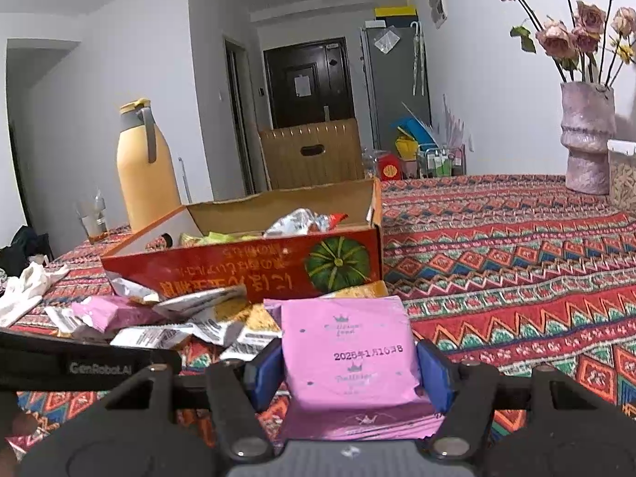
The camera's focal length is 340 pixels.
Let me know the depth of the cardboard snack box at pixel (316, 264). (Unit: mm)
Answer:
307 mm
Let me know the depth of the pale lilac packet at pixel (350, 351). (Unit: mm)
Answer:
130 mm
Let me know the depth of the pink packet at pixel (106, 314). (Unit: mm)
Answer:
253 mm
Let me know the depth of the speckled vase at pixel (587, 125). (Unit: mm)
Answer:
524 mm
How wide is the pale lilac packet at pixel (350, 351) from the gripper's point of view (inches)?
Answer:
2.0 in
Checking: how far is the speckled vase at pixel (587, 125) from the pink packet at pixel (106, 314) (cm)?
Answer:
81.4 cm
